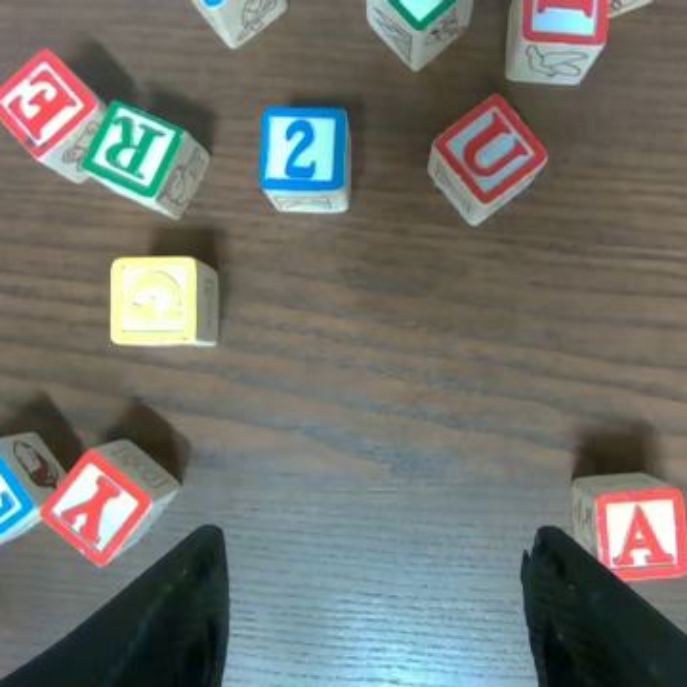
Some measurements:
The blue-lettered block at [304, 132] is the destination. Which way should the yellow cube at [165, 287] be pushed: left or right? right
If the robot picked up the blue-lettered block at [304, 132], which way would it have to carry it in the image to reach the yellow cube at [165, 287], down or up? down
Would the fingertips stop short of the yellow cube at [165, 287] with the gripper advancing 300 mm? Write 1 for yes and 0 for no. 0
